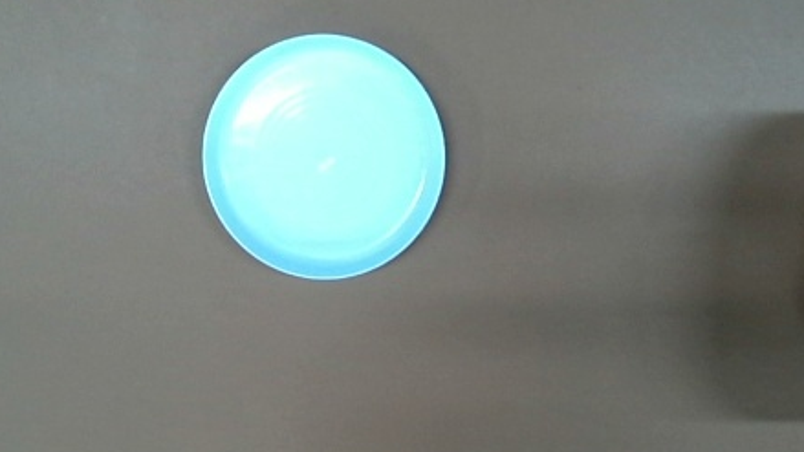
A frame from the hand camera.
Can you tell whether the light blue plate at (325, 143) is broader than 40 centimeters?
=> no
